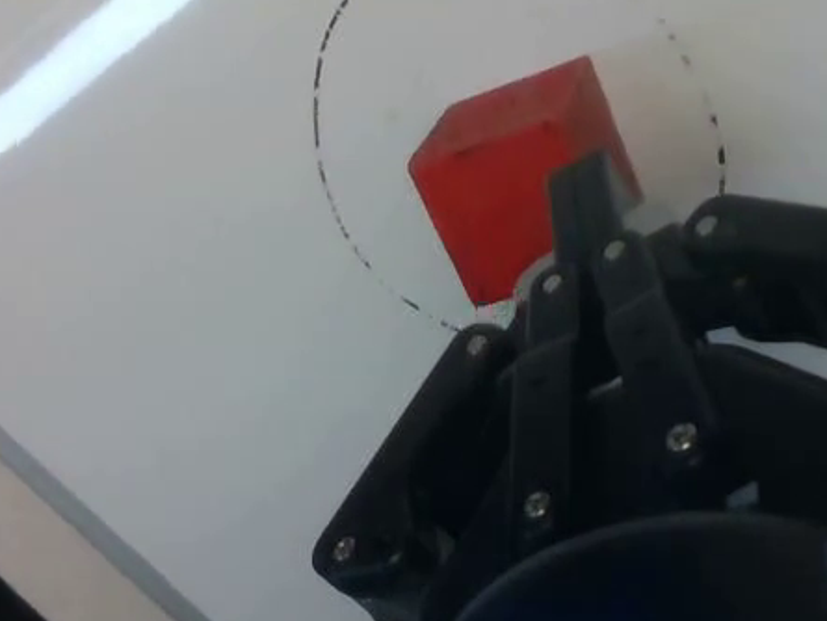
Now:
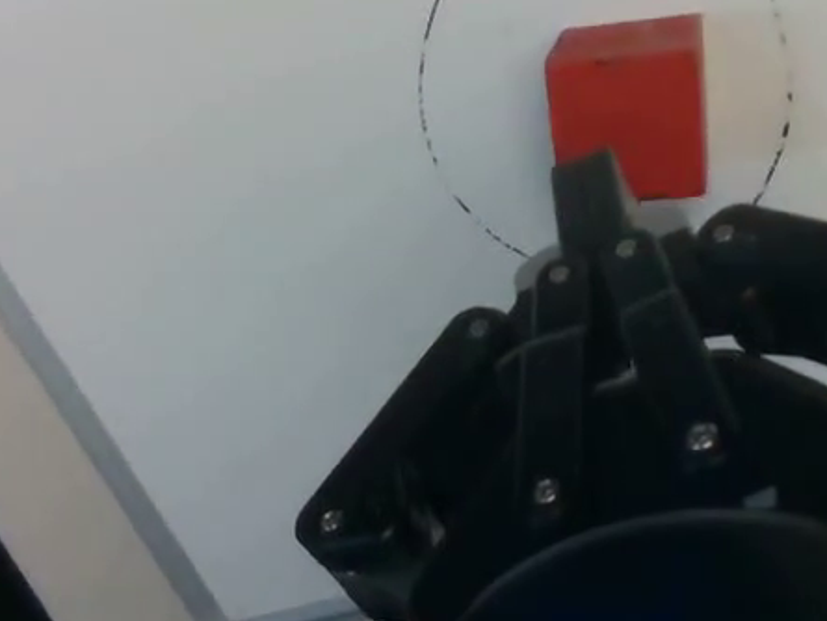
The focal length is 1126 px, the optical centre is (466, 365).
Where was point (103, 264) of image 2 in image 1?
[102, 423]
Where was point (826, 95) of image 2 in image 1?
[754, 109]
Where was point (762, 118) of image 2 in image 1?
[692, 148]
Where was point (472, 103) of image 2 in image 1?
[385, 199]
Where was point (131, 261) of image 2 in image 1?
[124, 415]
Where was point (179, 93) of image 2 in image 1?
[111, 251]
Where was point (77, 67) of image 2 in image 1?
[14, 247]
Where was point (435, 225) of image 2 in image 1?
[391, 327]
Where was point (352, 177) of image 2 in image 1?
[295, 296]
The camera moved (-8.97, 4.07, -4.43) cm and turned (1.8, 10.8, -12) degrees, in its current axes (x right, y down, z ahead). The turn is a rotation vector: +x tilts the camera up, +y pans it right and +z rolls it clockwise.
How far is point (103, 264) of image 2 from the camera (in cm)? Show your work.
In image 1: (102, 423)
Lens distortion: small
Without the rotation = (102, 423) rotated by (-1.8, -10.8, 12) degrees = (-158, 358)
Shift in x = -158 - 103 = -261 px
Pixels from centre = -158 - 466 = -624 px
Depth = (focal length * move right - pixels from centre * move ahead) / shift = (1126 * (-8.97) - (-624) * (-4.43)) / (-261) = (-10100.22 - 2764.32) / (-261) = -12864.54 / (-261) = 49.3 cm
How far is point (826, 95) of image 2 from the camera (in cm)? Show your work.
In image 1: (754, 109)
Lens distortion: small
Without the rotation = (754, 109) rotated by (-1.8, -10.8, 12) degrees = (577, 195)
Shift in x = 577 - 826 = -249 px
Pixels from centre = 577 - 466 = 111 px
Depth = (focal length * move right - pixels from centre * move ahead) / shift = (1126 * (-8.97) - 111 * (-4.43)) / (-249) = (-10100.22 - (-491.73)) / (-249) = -9608.49 / (-249) = 38.6 cm
